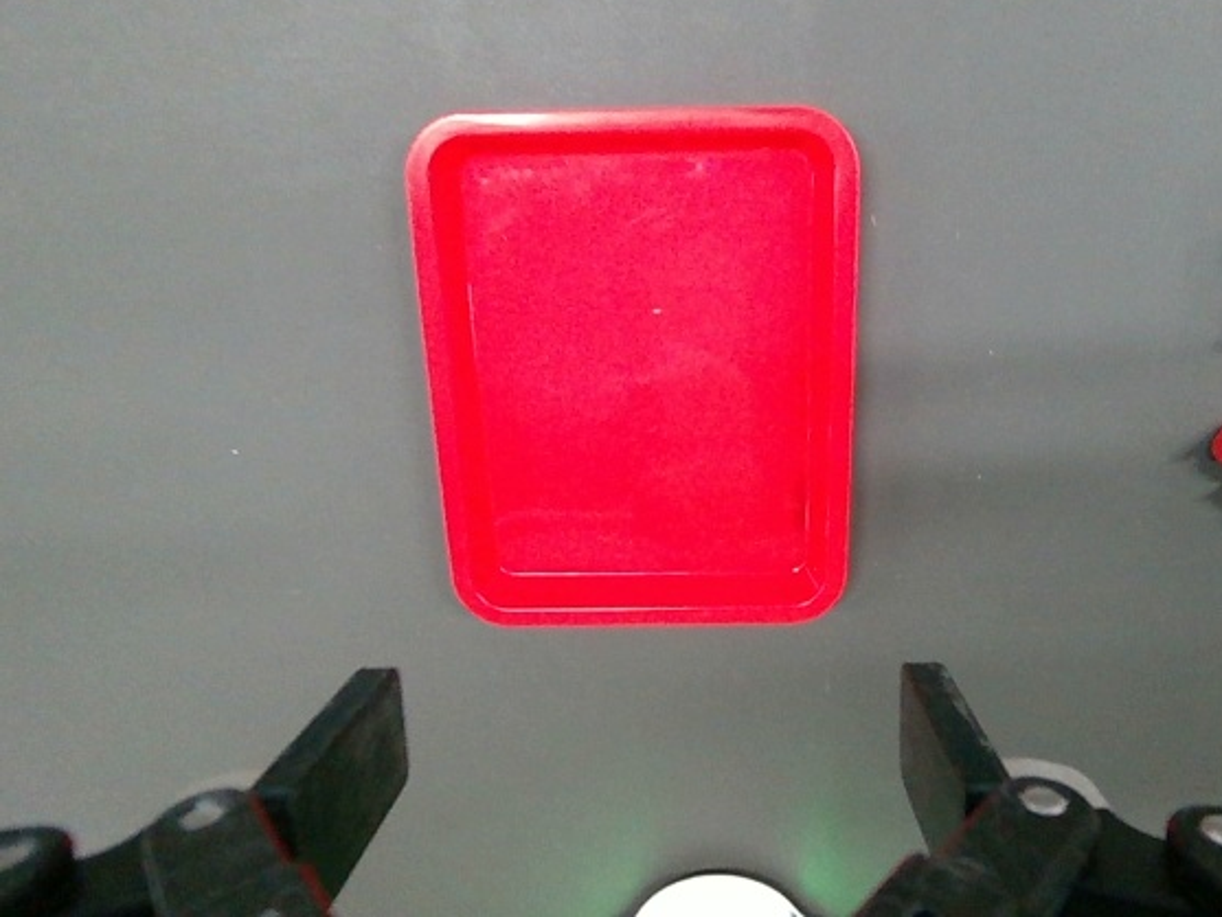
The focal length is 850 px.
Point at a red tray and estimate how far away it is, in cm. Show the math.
Pixel: (637, 270)
Endpoints: (631, 111), (638, 622)
Size in the image = √((638 - 631)² + (622 - 111)²) = 511 px
True size ≈ 33.1 cm
Distance from the camera = focal length × true size / size in the image = 850 × 33.1 / 511 = 55.1 cm
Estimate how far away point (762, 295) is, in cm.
54.1
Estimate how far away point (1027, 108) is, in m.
0.510
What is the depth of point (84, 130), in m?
0.516
